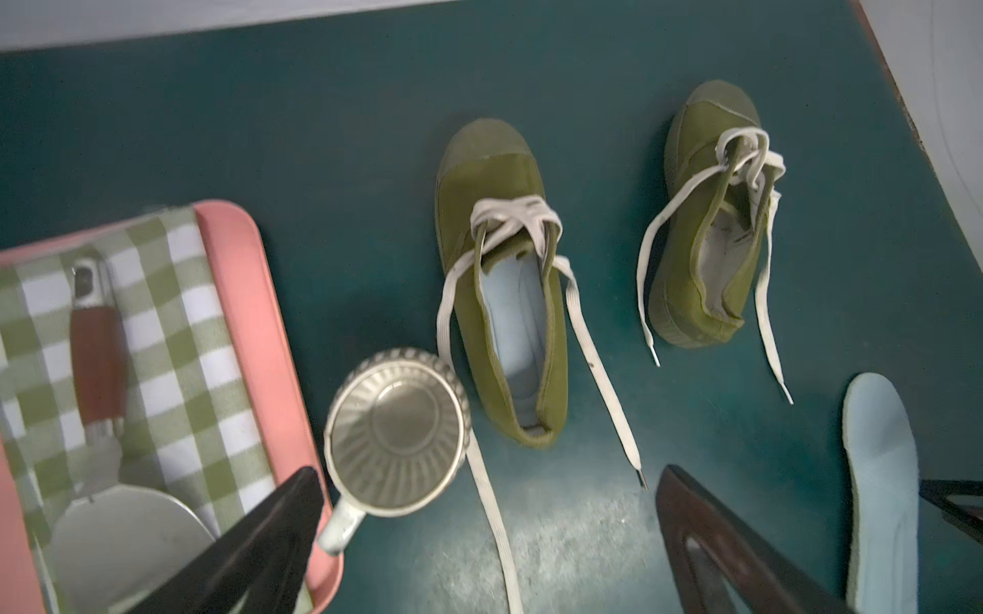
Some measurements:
Question: Which is the closer one to the gripper tips, the shoe at <725, 171> or the insole at <510, 286>?
[A] the shoe
[B] the insole
Answer: [B] the insole

